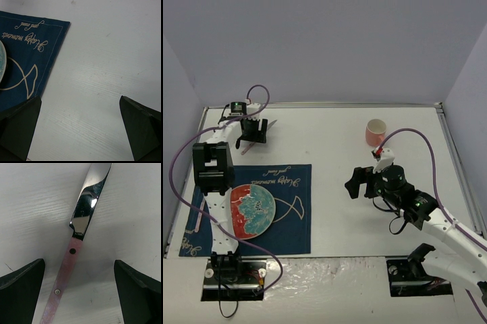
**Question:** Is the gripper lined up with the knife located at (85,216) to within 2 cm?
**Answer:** No.

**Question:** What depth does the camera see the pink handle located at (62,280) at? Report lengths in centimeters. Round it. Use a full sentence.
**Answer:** The depth of the pink handle located at (62,280) is 15 cm.

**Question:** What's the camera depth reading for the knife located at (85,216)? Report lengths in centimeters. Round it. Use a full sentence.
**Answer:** From where the picture was taken, the knife located at (85,216) is about 14 cm away.

